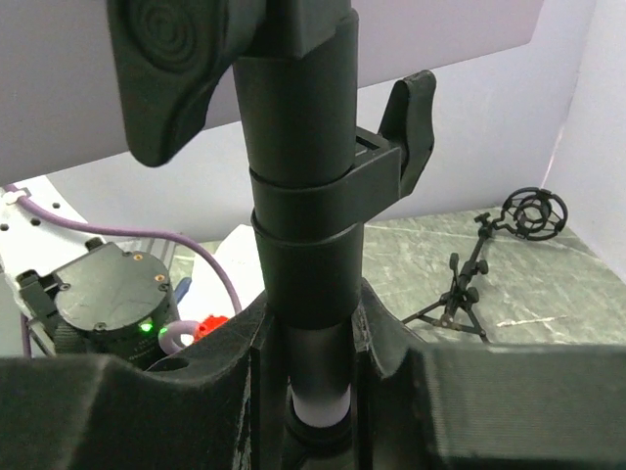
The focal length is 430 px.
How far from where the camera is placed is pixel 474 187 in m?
0.81

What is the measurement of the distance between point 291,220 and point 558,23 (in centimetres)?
74.7

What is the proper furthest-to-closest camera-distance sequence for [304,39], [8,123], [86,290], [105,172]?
[105,172]
[86,290]
[8,123]
[304,39]

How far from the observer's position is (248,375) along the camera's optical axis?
3.09 inches

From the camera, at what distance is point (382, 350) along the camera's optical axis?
8.2 cm

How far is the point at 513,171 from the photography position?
79.2 centimetres

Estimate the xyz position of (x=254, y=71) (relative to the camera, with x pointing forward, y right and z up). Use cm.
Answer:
(7.5, -1.0, 2.9)

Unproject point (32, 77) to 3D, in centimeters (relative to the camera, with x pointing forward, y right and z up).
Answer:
(9.2, -5.9, 3.3)

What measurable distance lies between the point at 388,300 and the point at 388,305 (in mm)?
11

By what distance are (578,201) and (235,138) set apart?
0.60m

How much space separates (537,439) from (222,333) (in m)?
0.08

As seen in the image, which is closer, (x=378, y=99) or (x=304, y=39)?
(x=304, y=39)

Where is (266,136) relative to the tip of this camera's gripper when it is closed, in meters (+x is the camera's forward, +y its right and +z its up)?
(-0.067, -0.013, 0.037)

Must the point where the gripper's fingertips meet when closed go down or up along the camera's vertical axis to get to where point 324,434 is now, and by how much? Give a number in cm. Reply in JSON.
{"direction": "down", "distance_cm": 4.8}

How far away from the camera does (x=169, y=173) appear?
0.73m

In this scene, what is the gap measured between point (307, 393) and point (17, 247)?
0.854ft

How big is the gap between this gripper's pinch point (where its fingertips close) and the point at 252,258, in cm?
59.3

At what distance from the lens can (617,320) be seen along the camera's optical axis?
1.830ft

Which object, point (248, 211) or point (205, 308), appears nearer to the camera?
point (205, 308)

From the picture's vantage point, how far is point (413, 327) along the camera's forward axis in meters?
0.58

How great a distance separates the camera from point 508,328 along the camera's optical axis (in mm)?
568

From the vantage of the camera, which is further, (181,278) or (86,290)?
(181,278)

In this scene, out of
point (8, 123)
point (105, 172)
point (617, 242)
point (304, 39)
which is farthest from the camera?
point (105, 172)

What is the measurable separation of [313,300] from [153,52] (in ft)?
0.21

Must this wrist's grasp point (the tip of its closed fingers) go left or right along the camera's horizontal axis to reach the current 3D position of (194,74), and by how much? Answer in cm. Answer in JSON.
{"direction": "left", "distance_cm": 2.1}

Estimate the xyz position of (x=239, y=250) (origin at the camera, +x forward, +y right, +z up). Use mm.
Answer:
(745, -127, -26)

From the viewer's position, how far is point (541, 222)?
0.68m
